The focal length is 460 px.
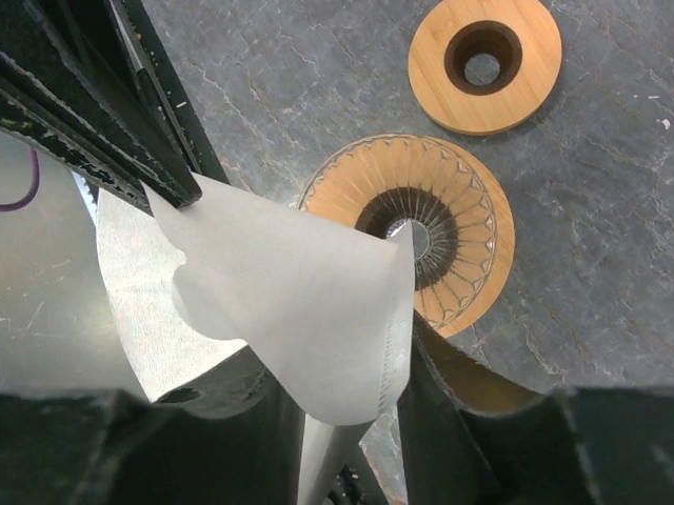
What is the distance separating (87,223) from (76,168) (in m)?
0.451

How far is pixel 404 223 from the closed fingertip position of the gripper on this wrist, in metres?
0.126

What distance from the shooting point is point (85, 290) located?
49.8 centimetres

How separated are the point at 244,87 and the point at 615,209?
0.353m

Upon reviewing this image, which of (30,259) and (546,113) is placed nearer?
(546,113)

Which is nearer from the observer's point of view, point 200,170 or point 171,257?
point 171,257

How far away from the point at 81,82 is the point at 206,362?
96 mm

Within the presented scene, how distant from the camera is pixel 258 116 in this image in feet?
1.462

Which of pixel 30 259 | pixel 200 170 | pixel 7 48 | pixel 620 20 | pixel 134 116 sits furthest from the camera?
pixel 30 259

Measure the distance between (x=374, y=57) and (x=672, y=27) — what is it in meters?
0.241

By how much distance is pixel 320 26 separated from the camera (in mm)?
428

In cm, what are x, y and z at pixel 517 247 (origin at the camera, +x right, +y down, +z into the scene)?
(15.3, -0.4, 37.7)

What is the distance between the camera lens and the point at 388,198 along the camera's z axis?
0.263 metres

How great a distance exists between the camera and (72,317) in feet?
1.649

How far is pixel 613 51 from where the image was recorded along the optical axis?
356 mm

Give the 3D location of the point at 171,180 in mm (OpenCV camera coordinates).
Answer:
(-40, -18, 112)

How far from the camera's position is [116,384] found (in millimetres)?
486

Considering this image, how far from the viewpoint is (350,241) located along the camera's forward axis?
11.3 centimetres

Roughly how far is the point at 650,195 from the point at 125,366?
51.6 cm

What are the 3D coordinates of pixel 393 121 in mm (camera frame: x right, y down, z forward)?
(51, -118, 408)

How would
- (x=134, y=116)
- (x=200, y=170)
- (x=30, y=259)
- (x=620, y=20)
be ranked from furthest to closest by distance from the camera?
(x=30, y=259), (x=200, y=170), (x=620, y=20), (x=134, y=116)

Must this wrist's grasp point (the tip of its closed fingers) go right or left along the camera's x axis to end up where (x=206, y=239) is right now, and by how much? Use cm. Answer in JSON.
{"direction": "left", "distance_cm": 3.7}

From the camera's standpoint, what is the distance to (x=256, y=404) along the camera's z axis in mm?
69

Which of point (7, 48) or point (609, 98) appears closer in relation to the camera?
point (7, 48)

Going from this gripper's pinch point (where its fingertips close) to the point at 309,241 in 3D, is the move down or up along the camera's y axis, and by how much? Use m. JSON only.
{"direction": "up", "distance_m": 0.021}

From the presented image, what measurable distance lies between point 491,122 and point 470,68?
0.207 ft

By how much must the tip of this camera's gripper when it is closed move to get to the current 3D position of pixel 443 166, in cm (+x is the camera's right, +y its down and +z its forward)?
(5.6, -6.6, 10.3)
